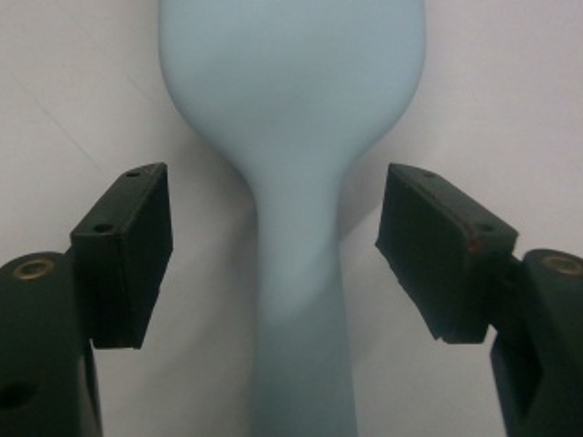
Prompt: is the spot at pixel (330,95) nearer to camera compared to the spot at pixel (2,193)
a: No
b: Yes
Response: b

Prompt: Give the depth of the handle at (299,299) relative to the camera.
a: 0.030 m
b: 0.087 m
c: 0.018 m
d: 0.051 m
Response: b

Prompt: So how far away from us is the spot at pixel (214,206) in this picture?
a: 0.358 m
b: 0.078 m
c: 0.129 m
d: 0.215 m
Response: c

Prompt: Could you estimate how far the spot at pixel (130,39) is from the camera?
a: 0.072 m
b: 0.140 m
Response: b

Prompt: Depth ordering question: the spot at pixel (188,206) in front of the spot at pixel (135,325) relative to the camera?
a: No
b: Yes
Response: a

Prompt: Is the gap between the camera and the spot at pixel (290,64) smaller than 0.16 m?
a: Yes
b: No
Response: a

Prompt: how far is it the spot at pixel (2,193) to the handle at (299,299)
a: 0.111 m
b: 0.069 m
c: 0.042 m
d: 0.181 m
Response: a

